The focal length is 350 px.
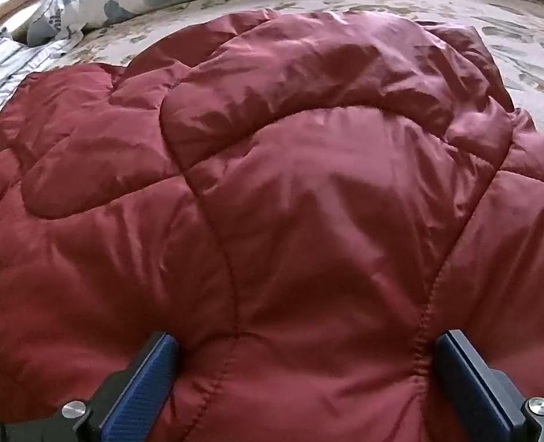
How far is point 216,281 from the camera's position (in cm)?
11.1

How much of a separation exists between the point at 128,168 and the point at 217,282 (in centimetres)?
6.7

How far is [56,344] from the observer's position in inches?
4.09

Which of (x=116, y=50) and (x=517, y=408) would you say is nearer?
(x=517, y=408)

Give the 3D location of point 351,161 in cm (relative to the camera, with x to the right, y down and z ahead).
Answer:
(2.8, -2.1, 12.2)

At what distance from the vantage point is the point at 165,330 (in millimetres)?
111

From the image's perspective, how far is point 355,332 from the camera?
9.8 centimetres

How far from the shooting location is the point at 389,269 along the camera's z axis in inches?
4.11

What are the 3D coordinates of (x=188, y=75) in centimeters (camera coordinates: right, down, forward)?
(-5.0, -8.5, 19.0)

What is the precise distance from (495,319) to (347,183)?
70 millimetres

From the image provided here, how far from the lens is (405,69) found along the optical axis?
6.33 inches

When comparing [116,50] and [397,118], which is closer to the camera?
[397,118]

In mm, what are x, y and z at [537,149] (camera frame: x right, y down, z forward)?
(124, -36, 131)

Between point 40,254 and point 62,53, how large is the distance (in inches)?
40.66

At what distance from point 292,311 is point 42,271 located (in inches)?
3.79

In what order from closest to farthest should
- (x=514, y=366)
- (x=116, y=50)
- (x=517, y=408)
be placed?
(x=517, y=408) < (x=514, y=366) < (x=116, y=50)

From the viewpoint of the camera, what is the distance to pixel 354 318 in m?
0.10

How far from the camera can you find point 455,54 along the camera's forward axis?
182 mm

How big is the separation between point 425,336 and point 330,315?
0.03 meters

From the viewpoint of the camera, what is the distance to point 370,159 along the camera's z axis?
0.12 m

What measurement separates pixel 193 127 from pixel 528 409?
0.16 metres

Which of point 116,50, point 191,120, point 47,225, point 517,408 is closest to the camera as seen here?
point 517,408

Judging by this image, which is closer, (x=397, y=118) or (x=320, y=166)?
(x=320, y=166)
